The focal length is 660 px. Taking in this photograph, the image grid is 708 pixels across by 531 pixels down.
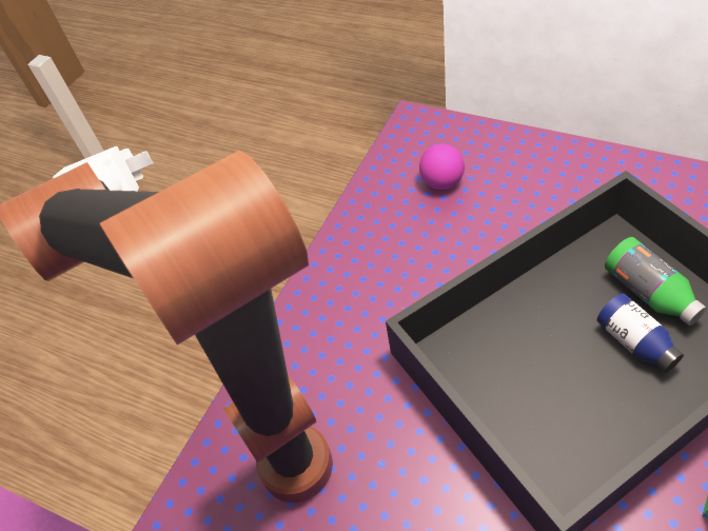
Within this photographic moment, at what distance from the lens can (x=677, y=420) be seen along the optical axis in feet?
2.42

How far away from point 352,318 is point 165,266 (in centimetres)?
62.5

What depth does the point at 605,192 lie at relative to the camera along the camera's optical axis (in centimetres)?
87.0

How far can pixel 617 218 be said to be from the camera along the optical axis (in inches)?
36.54

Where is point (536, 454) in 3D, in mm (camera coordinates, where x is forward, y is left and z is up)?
(737, -206, -213)

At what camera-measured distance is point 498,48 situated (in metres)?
1.28

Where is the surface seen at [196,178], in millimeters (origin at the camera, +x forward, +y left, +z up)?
(294, 69, 38)

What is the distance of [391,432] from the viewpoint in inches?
30.72

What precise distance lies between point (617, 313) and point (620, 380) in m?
0.08

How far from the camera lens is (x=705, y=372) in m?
0.77

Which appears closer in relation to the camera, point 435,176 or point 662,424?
point 662,424

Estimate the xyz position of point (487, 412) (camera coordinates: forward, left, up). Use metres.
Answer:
(0.776, -0.158, -0.174)

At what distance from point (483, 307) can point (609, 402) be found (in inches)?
7.78

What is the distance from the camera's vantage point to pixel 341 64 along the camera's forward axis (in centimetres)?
271.6

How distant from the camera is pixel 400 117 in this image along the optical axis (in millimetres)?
1127

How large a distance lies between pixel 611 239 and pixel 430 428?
0.38 metres

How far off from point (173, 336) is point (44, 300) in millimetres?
2061

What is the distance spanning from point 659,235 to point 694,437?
28.2cm

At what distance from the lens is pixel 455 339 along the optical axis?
842 mm
